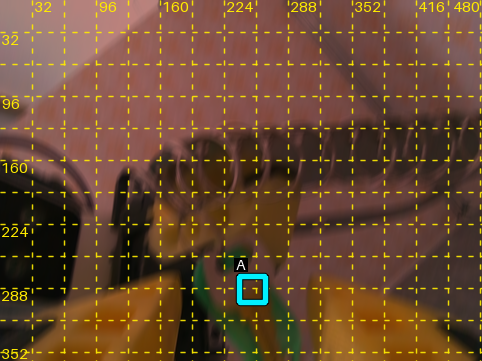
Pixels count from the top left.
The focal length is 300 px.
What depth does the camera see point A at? 9.4 centimetres
